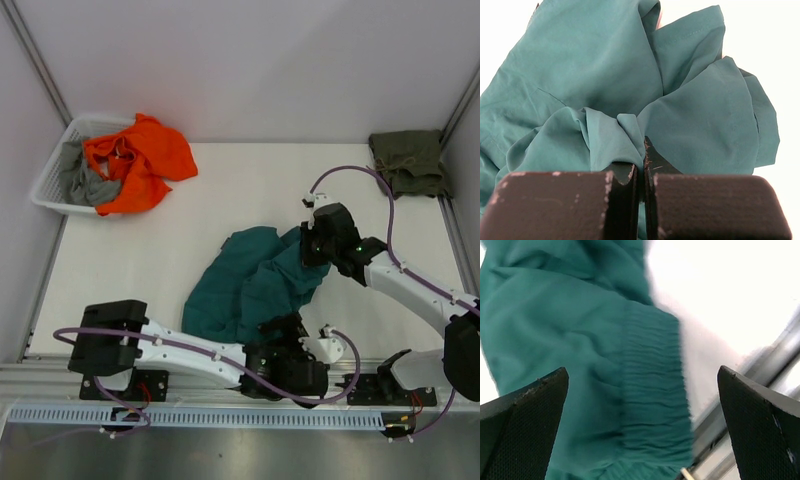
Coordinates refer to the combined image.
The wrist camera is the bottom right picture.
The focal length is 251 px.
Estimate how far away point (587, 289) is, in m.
0.197
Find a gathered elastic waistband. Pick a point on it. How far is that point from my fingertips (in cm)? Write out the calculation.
Where the fingertips would meet: pixel (641, 372), depth ≈ 14.9 cm
Gathered elastic waistband: pixel (652, 379), depth ≈ 18.3 cm
Forward = object depth - fingertip depth = 18.3 - 14.9 = 3.4 cm
Right of the fingertips ≈ 0.7 cm
Down from the fingertips ≈ 0.9 cm
Total distance = √(forward² + right² + down²) = √(3.4² + 0.7² + 0.9²) = 3.6 cm
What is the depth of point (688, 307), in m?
0.221
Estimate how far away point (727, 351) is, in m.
0.204
